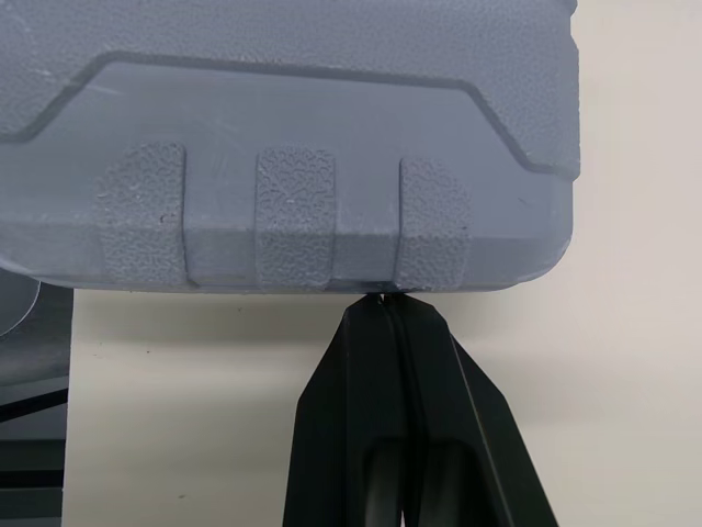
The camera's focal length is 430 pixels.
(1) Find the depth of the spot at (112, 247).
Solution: Approximately 68 millimeters
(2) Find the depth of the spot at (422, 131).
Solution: Approximately 73 millimeters
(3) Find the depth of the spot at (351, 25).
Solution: Approximately 71 millimeters
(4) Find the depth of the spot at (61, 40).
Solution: Approximately 65 millimeters
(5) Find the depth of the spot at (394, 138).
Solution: Approximately 72 millimeters
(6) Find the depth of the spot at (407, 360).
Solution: Approximately 68 millimeters
